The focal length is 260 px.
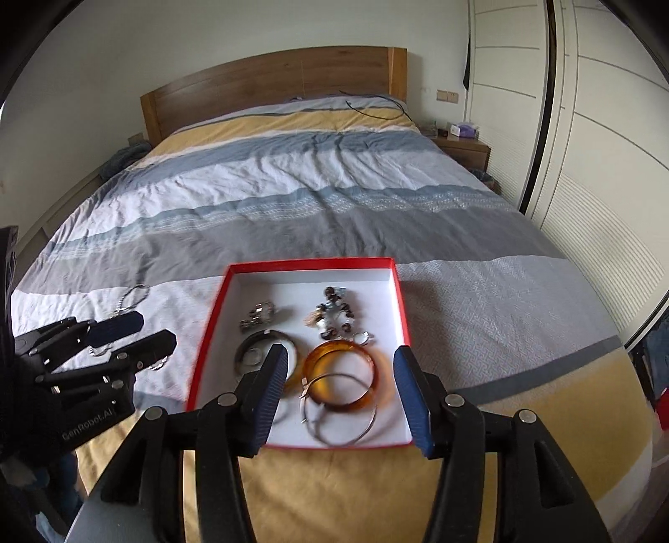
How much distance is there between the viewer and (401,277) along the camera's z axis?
32.8 cm

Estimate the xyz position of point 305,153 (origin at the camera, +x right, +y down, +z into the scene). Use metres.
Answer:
(-0.114, -0.421, 0.750)

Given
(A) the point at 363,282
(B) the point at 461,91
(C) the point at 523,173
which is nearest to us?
(A) the point at 363,282

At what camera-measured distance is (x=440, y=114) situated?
146.1 cm

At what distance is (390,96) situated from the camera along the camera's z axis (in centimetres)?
124.0

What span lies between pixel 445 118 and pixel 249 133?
1.370 metres

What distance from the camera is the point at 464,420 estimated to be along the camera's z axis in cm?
6.5

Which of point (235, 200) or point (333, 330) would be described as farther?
point (235, 200)

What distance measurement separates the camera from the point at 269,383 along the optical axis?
90 mm

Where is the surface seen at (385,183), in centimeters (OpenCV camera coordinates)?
(10.3, -23.4, 55.6)

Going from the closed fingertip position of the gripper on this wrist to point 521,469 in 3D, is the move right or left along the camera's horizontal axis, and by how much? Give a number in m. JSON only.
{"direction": "right", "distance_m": 0.048}

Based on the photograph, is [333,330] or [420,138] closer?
[333,330]

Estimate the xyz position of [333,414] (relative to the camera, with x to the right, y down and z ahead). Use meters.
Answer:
(-0.006, 0.121, 0.218)

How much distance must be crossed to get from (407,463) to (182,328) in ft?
0.984

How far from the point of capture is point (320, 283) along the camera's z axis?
1.052 ft

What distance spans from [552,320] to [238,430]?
37.7cm

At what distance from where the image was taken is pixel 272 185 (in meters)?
0.572

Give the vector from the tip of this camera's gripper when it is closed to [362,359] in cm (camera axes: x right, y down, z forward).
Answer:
(2.1, 3.9, 12.6)

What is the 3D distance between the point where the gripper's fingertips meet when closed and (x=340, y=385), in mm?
122

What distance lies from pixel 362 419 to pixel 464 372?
114mm

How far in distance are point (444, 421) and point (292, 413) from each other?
0.611ft

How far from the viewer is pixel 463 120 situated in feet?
4.846

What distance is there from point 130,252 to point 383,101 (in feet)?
4.504

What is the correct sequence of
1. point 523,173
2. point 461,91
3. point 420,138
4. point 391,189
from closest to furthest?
point 391,189 → point 420,138 → point 523,173 → point 461,91

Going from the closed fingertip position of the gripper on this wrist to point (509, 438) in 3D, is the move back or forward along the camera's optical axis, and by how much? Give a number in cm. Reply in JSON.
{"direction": "back", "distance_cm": 7.1}

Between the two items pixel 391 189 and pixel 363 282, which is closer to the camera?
pixel 363 282

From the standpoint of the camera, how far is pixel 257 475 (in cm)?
17.6
